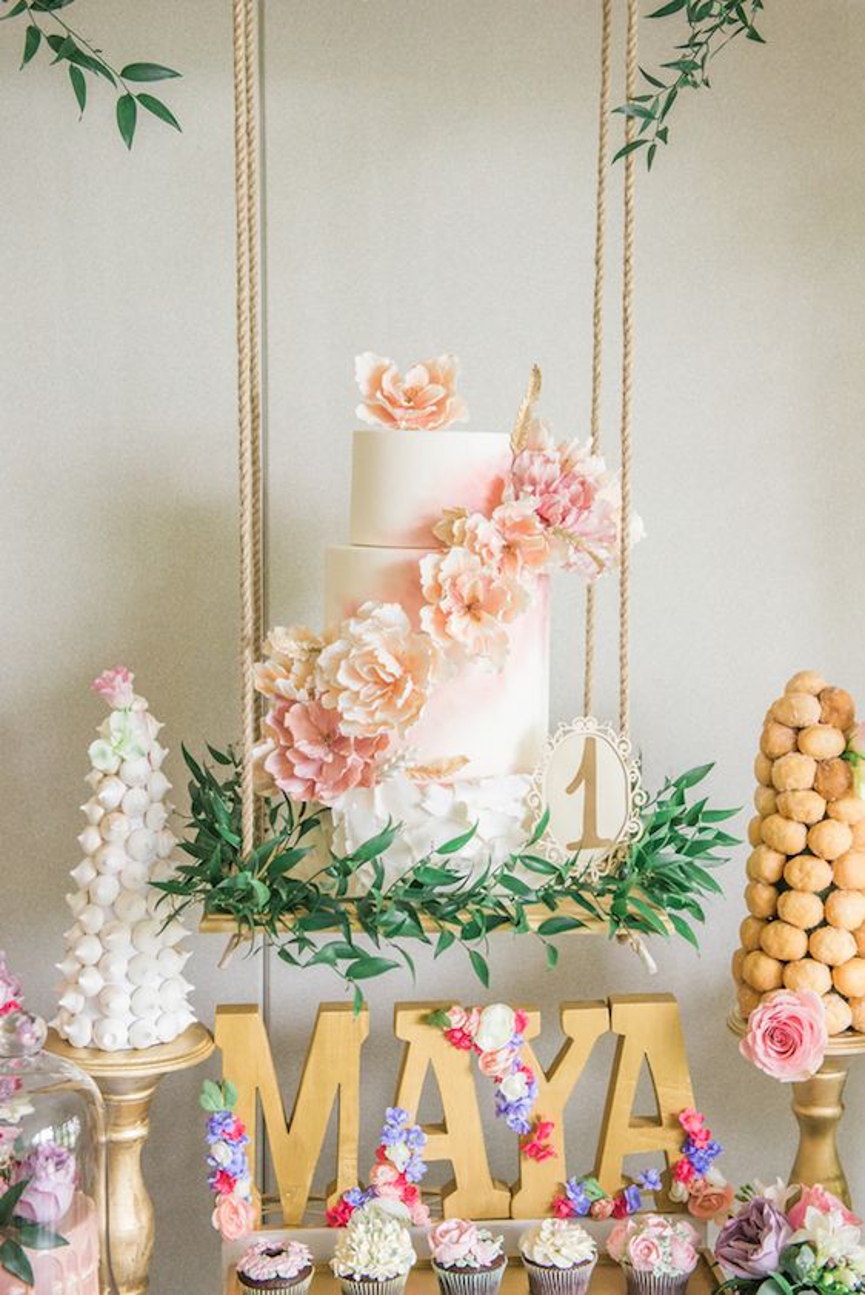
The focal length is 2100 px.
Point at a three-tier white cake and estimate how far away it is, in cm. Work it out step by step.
Pixel: (393, 577)
Edge pixels: (387, 429), (504, 774)
Size in pixels = √((504 - 387)² + (774 - 429)²) = 364 px
Actual size ≈ 31.6 cm
Distance = focal length · actual size / size in pixels = 2100 · 31.6 / 364 = 182.3 cm
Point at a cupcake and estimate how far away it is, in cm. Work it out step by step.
Pixel: (557, 1257)
Edge pixels: (548, 1218), (567, 1294)
Size in pixels = √((567 - 548)² + (1294 - 1218)²) = 78 px
Actual size ≈ 7.0 cm
Distance = focal length · actual size / size in pixels = 2100 · 7.0 / 78 = 188.5 cm
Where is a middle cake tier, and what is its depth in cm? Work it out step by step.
Pixel: (473, 689)
Edge pixels: (340, 545), (537, 760)
Size in pixels = √((537 - 340)² + (760 - 545)²) = 292 px
Actual size ≈ 25.4 cm
Distance = focal length · actual size / size in pixels = 2100 · 25.4 / 292 = 182.7 cm
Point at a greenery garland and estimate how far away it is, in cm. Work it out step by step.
Pixel: (431, 882)
Edge pixels: (159, 886), (718, 886)
Size in pixels = 718 - 159 = 559 px
Actual size ≈ 49.3 cm
Distance = focal length · actual size / size in pixels = 2100 · 49.3 / 559 = 185.2 cm
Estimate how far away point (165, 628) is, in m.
2.182
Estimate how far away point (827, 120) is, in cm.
218.9
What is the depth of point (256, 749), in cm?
181.6
